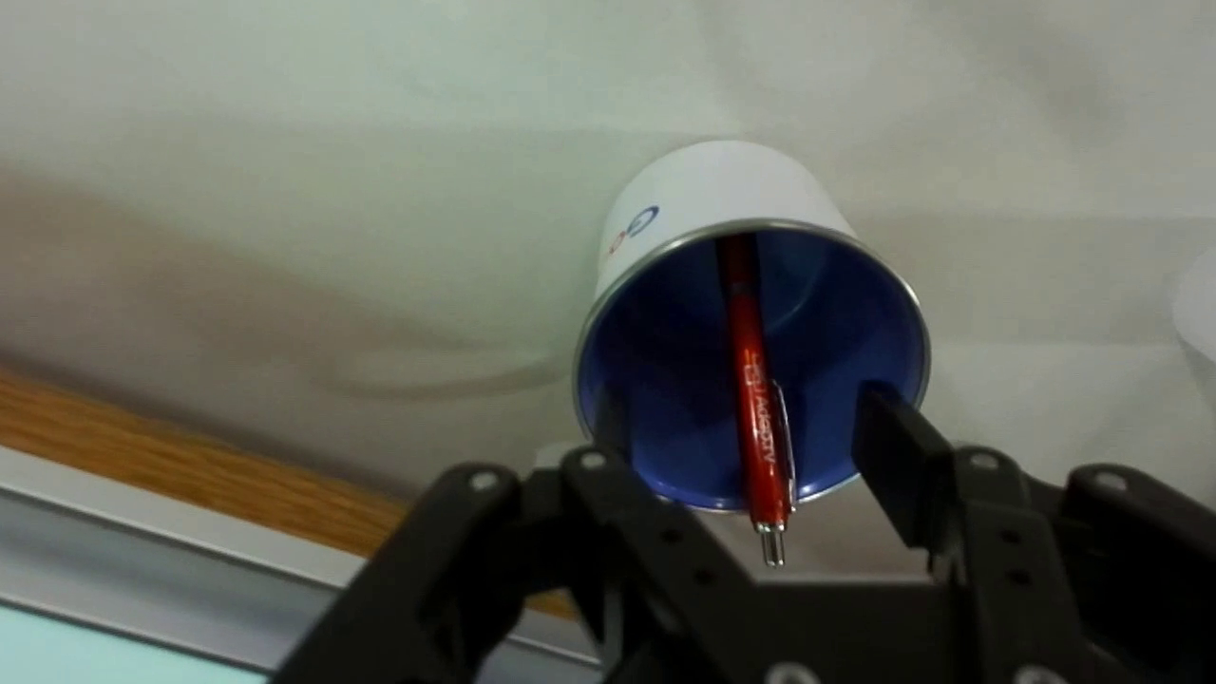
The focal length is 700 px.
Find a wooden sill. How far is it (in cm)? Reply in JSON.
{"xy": [189, 465], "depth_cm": 20.1}
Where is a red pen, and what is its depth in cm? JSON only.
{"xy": [755, 400], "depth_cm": 20.6}
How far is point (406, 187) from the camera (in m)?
0.245
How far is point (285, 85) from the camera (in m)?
0.228
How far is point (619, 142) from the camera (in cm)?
23.7
